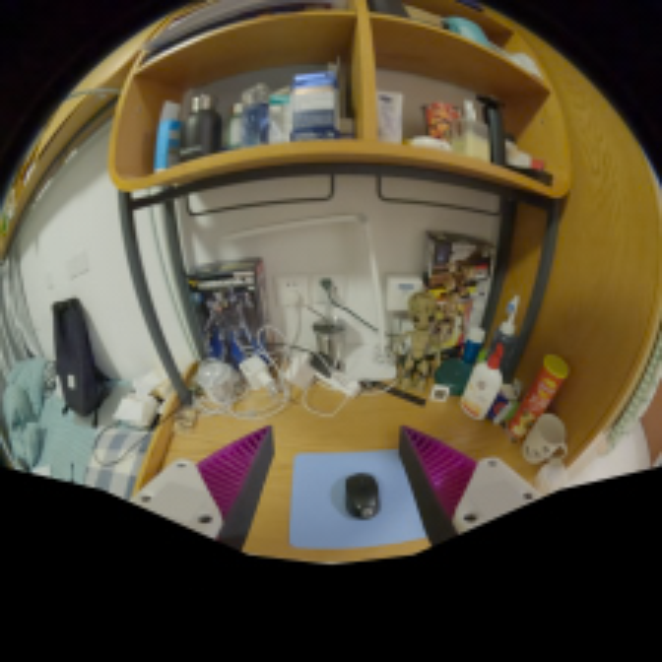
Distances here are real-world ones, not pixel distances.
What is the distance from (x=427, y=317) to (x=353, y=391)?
251mm

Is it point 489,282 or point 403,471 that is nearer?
point 403,471

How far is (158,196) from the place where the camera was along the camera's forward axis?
1.264ft

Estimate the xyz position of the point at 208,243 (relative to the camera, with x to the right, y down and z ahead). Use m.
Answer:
(-0.324, -0.227, 0.600)

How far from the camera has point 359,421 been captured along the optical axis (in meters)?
0.567

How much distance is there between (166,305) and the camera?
0.679 metres

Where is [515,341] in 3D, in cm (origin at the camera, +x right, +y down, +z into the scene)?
(48.0, 2.9, 54.8)

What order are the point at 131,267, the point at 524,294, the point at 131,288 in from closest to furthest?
the point at 131,267
the point at 524,294
the point at 131,288

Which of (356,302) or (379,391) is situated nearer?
(379,391)

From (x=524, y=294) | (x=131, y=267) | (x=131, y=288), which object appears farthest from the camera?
(x=131, y=288)

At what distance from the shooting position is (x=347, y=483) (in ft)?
1.334

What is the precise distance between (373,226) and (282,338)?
40.5 centimetres

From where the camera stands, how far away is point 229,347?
2.228 feet

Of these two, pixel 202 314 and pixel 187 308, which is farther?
pixel 187 308

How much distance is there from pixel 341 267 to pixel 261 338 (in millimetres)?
277

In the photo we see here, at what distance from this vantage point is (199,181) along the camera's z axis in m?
0.389

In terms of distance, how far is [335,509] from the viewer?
386mm

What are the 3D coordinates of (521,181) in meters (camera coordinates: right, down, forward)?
(0.320, -0.250, 0.284)

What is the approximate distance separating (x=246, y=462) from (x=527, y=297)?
712 millimetres

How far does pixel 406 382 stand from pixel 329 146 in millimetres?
553

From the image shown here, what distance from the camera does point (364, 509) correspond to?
0.350 meters

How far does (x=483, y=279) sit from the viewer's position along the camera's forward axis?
23.34 inches

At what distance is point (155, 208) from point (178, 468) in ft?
2.300
